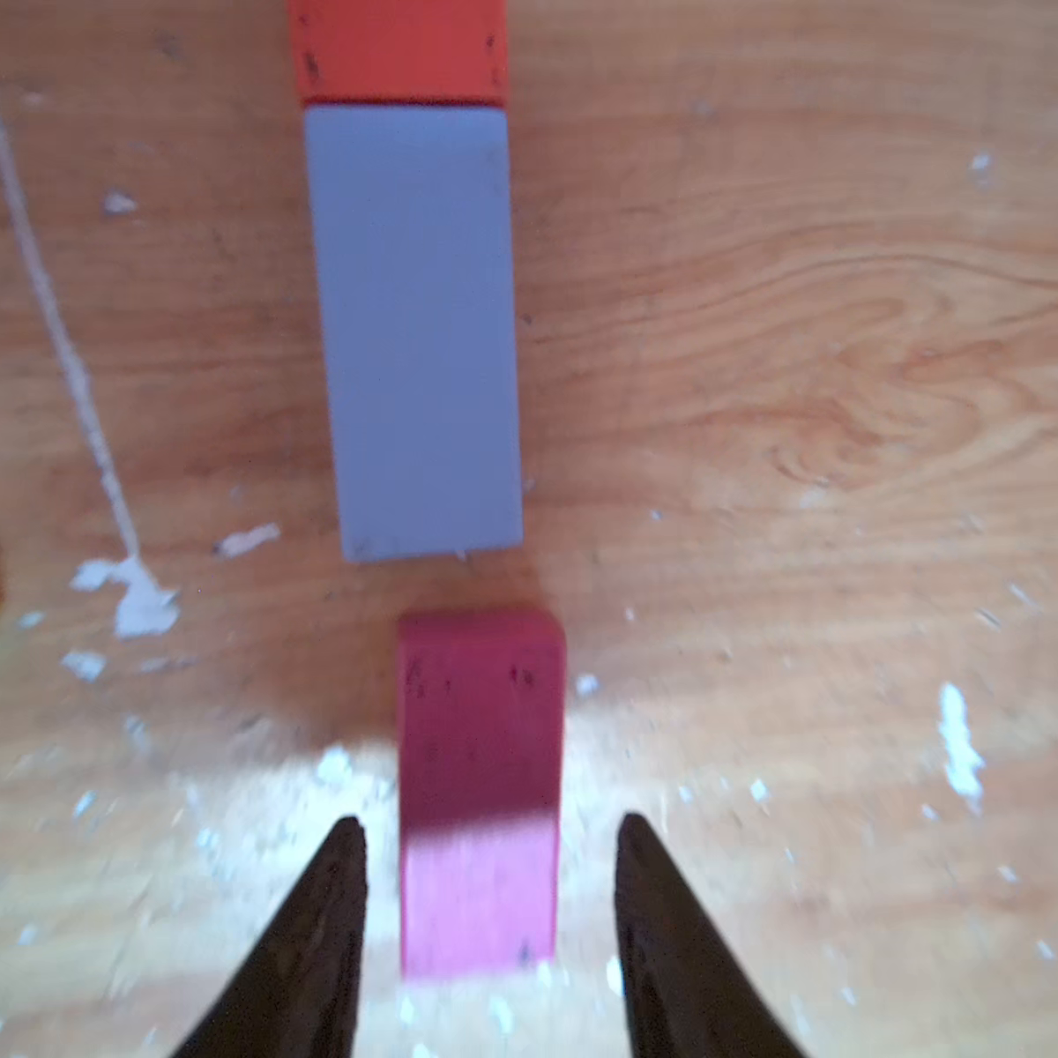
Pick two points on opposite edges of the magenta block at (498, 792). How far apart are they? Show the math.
True size ≈ 2.7 cm
Endpoints: (398, 792), (560, 793)
Size in the image = √((560 - 398)² + (793 - 792)²) = 162 px
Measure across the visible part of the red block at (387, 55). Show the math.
True size ≈ 3.0 cm
Endpoints: (293, 55), (507, 55)
Size in the image = 507 - 293 = 214 px
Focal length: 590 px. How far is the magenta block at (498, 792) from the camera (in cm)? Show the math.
Distance = focal length · true size / size in the image = 590 · 2.7 / 162 = 9.8 cm
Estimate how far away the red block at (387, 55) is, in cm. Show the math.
Distance = focal length · true size / size in the image = 590 · 3.0 / 214 = 8.3 cm
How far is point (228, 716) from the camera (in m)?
0.105
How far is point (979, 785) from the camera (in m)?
0.136
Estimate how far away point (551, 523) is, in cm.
10.9
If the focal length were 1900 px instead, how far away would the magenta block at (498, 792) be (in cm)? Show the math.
Distance = focal length · true size / size in the image = 1900 · 2.7 / 162 = 31.7 cm
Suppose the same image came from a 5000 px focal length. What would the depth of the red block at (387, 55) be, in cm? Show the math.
Distance = focal length · true size / size in the image = 5000 · 3.0 / 214 = 70.1 cm
